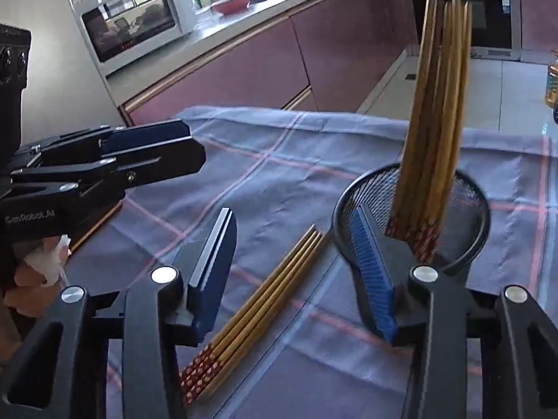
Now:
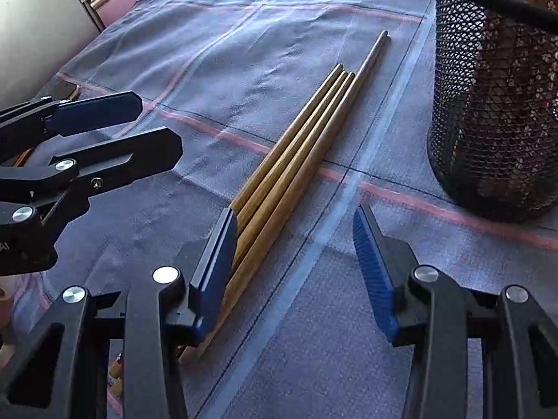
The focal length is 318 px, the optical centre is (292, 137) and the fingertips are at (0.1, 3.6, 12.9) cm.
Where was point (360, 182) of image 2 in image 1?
[311, 311]
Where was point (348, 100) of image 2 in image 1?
[314, 255]
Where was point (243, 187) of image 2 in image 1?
[242, 306]
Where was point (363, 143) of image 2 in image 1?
[318, 286]
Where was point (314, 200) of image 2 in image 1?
[284, 318]
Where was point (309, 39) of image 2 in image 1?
[297, 198]
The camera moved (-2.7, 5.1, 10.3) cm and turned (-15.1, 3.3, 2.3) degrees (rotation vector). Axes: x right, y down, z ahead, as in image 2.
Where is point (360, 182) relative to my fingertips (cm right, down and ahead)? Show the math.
Match in image 1: (311, 311)
Lens distortion: noticeable, but triangulation still works here
Corrected for the turn = (311, 311) rotated by (15.1, -3.3, -2.3) degrees = (296, 213)
Disparity in x = 296 - 360 = -64 px
Pixels from centre = 296 - 292 = 4 px
Depth = (focal length * move right - pixels from centre * move ahead) / disparity = (318 * (-2.7) - 4 * 10.3) / (-64) = (-858.6 - 41.2) / (-64) = -899.8 / (-64) = 14.1 cm
Right of the camera = (x - centre x) * depth / focal length = (360 - 292) * 14.1 / 318 = 3.0 cm
Down from the camera = (y - centre y) * depth / focal length = (182 - 137) * 14.1 / 318 = 2.0 cm
From the fingertips = (right, down, depth) - fingertips = (3.0, 2.0, 14.1) - (0.1, 3.6, 12.9) = (2.9, -1.6, 1.2) cm
Would the fingertips close on that exact spot? no
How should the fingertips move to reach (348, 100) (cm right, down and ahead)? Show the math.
Match in image 1: (314, 255)
Lens distortion: too large to triangulate
Depth: about 18.0 cm
Right of the camera = (x - centre x) * depth / focal length = (348 - 292) * 18.0 / 318 = 3.2 cm
Down from the camera = (y - centre y) * depth / focal length = (100 - 137) * 18.0 / 318 = -2.1 cm
From the fingertips = (right, down, depth) - fingertips = (3.2, -2.1, 18.0) - (0.1, 3.6, 12.9) = (3.1, -5.7, 5.1) cm
Would the fingertips close on that exact spot? no
